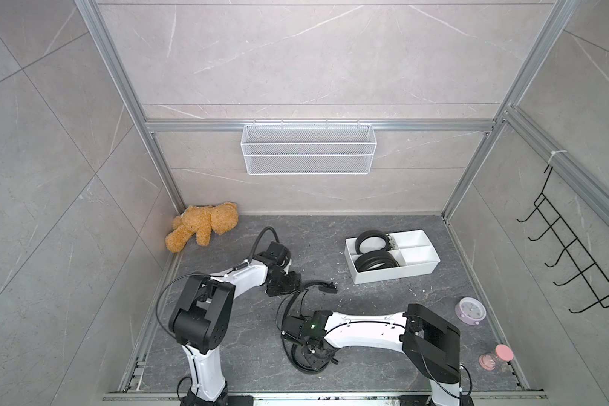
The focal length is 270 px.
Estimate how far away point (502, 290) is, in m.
0.95
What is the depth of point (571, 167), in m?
0.67
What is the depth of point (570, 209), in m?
0.71
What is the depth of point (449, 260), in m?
1.08
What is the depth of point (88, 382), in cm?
74.3
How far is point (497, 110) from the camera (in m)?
0.92
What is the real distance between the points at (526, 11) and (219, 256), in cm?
119.4
